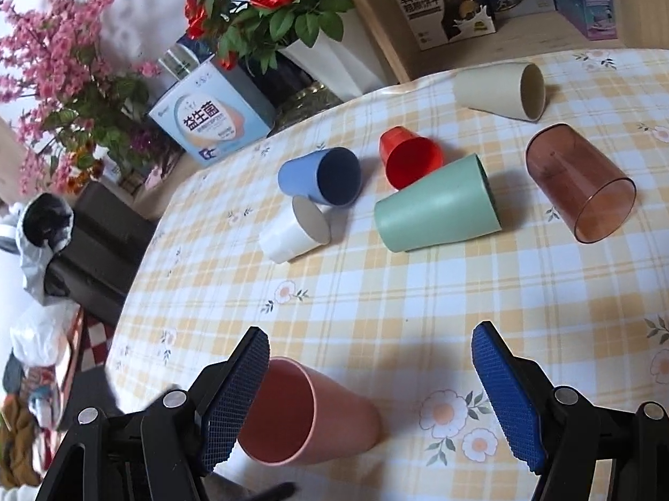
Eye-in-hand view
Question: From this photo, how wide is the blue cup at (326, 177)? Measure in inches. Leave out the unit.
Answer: 2.3

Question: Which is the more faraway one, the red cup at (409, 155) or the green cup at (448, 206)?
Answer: red cup

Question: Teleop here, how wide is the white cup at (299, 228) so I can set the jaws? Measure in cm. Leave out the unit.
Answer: 5.5

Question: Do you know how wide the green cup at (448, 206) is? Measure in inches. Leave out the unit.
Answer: 2.4

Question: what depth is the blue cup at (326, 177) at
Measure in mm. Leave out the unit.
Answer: 381

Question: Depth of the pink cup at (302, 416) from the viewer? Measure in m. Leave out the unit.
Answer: 0.225

